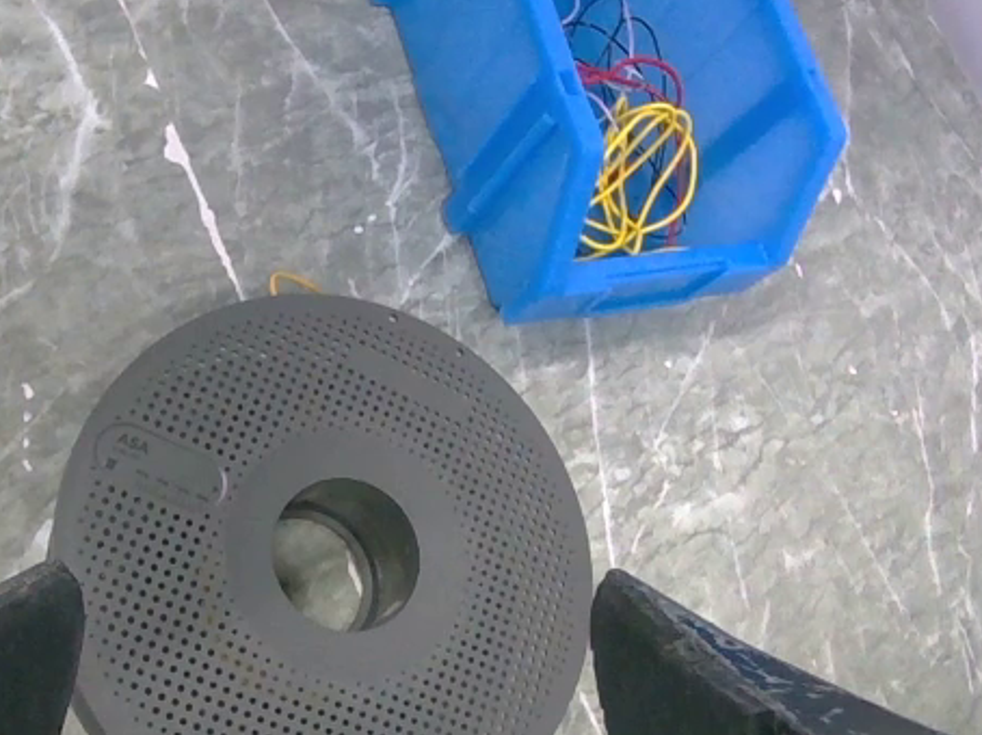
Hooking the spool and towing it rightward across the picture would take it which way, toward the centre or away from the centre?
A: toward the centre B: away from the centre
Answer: A
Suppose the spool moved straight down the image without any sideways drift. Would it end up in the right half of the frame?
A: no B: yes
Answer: A
